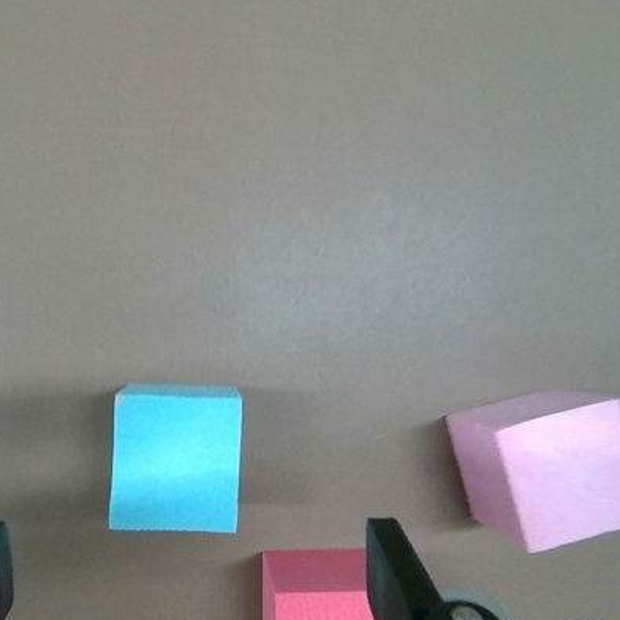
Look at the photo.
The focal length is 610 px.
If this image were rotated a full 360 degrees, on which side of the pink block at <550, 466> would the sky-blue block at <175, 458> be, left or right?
Left

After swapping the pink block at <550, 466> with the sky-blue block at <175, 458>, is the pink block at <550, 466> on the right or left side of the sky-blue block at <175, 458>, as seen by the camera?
Left

